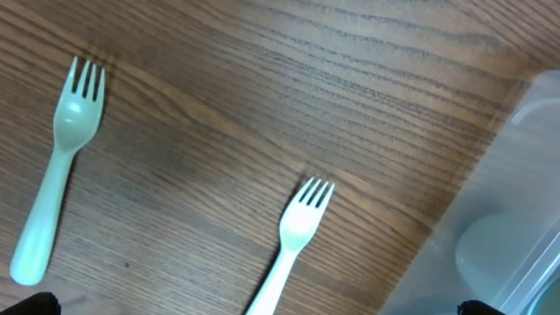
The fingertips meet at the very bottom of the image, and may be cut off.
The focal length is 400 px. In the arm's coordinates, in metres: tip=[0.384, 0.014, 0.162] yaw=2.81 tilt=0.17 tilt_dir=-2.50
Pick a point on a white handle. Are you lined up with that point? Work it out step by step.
White handle: pixel (34, 244)
Where the gripper would land: (233, 142)
Error right in the image: about -0.129 m
Error up in the image: about -0.065 m
Image right, in the arm's axes = (cos(yaw), sin(yaw)) = (cos(2.81), sin(2.81)) = (-0.946, 0.326)
Image up, in the arm's axes = (-sin(yaw), cos(yaw)) = (-0.326, -0.946)
Move = error right * image right + error up * image up = -0.129 * (-0.946, 0.326) + (-0.065) * (-0.326, -0.946) = (0.143, 0.019) m
Target = tip + move = (0.384, 0.014) + (0.143, 0.019) = (0.527, 0.033) m
Length of the move = sqrt(0.143^2 + 0.019^2) = 0.144 m
Lined up (within 0.02 m)? 0.144 >= 0.02, so no
